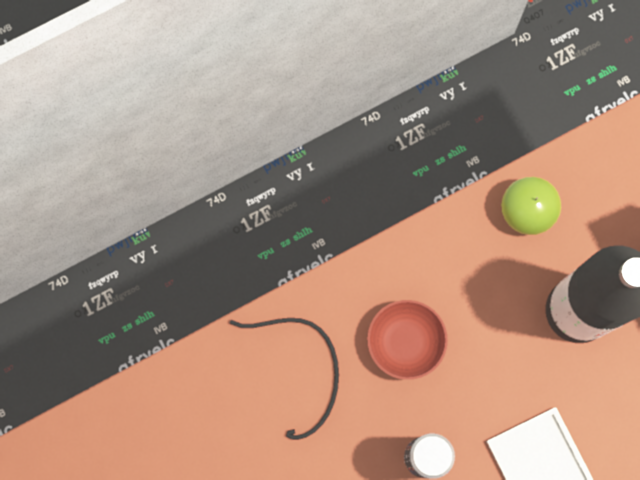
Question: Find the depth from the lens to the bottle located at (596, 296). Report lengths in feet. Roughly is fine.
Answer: 4 feet

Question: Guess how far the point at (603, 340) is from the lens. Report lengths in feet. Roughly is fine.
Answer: 5 feet

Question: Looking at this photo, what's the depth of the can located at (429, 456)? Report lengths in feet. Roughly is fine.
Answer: 5 feet

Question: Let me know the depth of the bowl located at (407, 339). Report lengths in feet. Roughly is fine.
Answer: 5 feet

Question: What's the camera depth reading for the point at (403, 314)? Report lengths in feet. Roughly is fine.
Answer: 5 feet

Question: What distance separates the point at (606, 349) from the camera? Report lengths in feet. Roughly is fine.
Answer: 5 feet

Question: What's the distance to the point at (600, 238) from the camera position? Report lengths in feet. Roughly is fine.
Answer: 5 feet

